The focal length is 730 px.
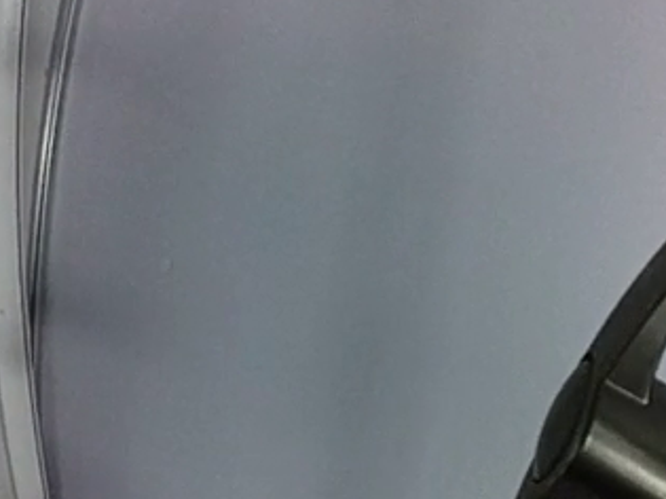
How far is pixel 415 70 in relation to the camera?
47.3 cm

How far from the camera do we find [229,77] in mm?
503

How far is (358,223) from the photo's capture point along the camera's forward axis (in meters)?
0.496

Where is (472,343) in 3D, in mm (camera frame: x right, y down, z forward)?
(95, 64, 490)

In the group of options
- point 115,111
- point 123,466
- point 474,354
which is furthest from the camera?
point 123,466

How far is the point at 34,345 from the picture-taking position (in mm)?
564

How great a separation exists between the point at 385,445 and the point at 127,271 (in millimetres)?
234

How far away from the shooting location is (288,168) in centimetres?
50.2

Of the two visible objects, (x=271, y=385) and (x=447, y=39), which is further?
(x=271, y=385)

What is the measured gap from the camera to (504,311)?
1.579ft

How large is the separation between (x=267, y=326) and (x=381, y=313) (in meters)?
0.085

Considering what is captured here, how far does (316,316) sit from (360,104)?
150 millimetres

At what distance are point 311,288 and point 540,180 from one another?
0.173 m

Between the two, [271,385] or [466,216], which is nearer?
[466,216]

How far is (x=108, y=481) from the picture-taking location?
0.580 metres

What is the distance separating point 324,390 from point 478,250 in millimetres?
151

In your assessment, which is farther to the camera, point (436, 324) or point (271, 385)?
point (271, 385)

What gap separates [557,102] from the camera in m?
0.453

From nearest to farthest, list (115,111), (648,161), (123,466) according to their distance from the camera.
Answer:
(648,161) < (115,111) < (123,466)

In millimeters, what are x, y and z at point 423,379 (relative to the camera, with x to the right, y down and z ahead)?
(63, 91, 502)

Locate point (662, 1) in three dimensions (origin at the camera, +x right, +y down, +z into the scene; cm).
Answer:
(21.0, -16.9, 42.6)

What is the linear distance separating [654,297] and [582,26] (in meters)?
0.425

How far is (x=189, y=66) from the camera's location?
508 millimetres
